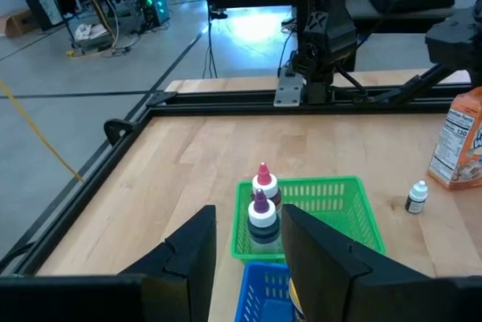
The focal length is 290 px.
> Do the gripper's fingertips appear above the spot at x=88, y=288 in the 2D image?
yes
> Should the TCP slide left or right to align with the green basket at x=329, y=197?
right
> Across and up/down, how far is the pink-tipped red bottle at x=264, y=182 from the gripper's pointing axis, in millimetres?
right: 35 and down: 64
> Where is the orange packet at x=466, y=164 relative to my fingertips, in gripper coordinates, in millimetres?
right: 294, down: 66 and forward: 238
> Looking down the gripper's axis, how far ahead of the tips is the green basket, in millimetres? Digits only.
235
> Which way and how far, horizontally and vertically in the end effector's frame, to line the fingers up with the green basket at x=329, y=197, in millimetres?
right: 128 and down: 110
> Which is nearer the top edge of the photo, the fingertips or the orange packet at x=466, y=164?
the orange packet at x=466, y=164
